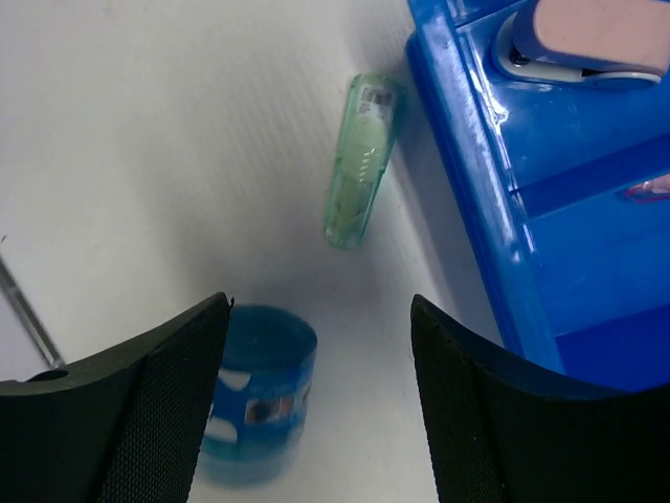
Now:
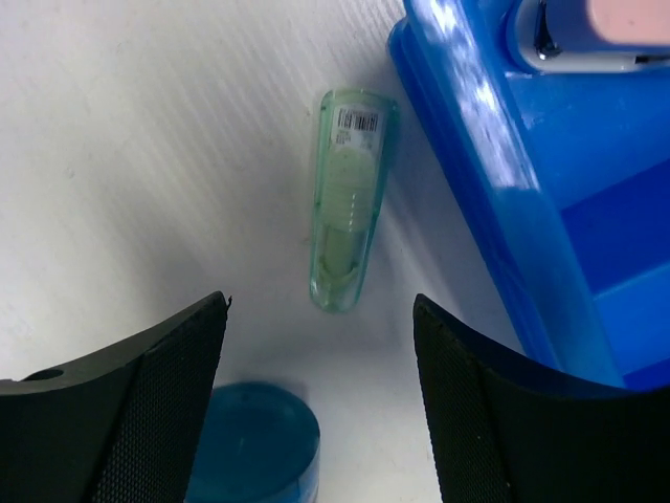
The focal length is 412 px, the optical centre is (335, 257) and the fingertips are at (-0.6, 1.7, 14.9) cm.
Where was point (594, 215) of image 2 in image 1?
[547, 192]
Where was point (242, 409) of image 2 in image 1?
[258, 319]
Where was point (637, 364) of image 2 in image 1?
[568, 325]
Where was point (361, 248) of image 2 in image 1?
[368, 196]
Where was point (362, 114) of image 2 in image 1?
[381, 93]
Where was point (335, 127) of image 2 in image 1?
[359, 100]
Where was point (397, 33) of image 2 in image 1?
[411, 40]
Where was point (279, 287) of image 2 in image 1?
[300, 224]
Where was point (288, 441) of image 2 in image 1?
[290, 340]
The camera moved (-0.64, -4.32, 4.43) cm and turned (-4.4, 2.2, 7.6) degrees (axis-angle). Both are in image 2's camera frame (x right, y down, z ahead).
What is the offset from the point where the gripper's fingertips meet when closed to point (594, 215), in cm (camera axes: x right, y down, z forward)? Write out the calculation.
In image 1: (547, 192)
Lens distortion: small
With the camera's turn undone = (547, 192) rotated by (4.4, -2.2, -7.6) degrees = (518, 134)
Shift in y = 134 - 215 = -81 px
Pixels from centre = 134 - 257 = -123 px
Depth = (focal length * move down - pixels from centre * move ahead) / shift = (412 * (-4.32) - (-123) * 4.43) / (-81) = (-1779.84 - (-544.89)) / (-81) = -1234.95 / (-81) = 15.2 cm
Right of the camera ~ 9.7 cm
Down from the camera ~ -1.6 cm
From the fingertips = (right, down, depth) - fingertips = (9.7, -1.6, 15.2) - (-0.6, 1.7, 14.9) = (10.3, -3.3, 0.3) cm
Between the fingers? no
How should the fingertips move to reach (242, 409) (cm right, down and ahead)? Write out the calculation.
In image 1: (258, 319)
Lens distortion: small
With the camera's turn undone = (258, 319) rotated by (4.4, -2.2, -7.6) degrees = (249, 298)
Shift in y = 298 - 409 = -111 px
Pixels from centre = 298 - 257 = 41 px
Depth = (focal length * move down - pixels from centre * move ahead) / shift = (412 * (-4.32) - 41 * 4.43) / (-111) = (-1779.84 - 181.63) / (-111) = -1961.47 / (-111) = 17.7 cm
Right of the camera = (x - centre x) * depth / focal length = (242 - 335) * 17.7 / 412 = -4.0 cm
Down from the camera = (y - centre y) * depth / focal length = (409 - 257) * 17.7 / 412 = 6.5 cm
From the fingertips = (right, down, depth) - fingertips = (-4.0, 6.5, 17.7) - (-0.6, 1.7, 14.9) = (-3.4, 4.8, 2.8) cm
Between the fingers? no
